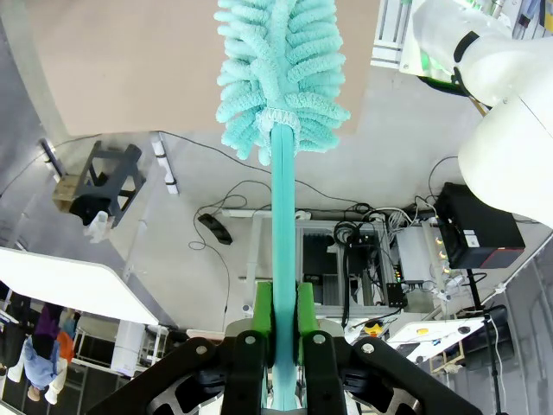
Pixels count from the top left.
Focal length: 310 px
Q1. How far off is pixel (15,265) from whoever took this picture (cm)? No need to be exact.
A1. 117 centimeters

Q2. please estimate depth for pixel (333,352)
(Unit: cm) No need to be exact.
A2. 10 centimeters

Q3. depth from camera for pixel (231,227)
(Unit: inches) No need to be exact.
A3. 89 inches

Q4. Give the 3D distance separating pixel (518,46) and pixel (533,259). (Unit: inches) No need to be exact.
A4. 134 inches

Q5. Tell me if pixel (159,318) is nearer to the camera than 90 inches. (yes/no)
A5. no

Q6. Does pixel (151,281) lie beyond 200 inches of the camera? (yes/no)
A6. no

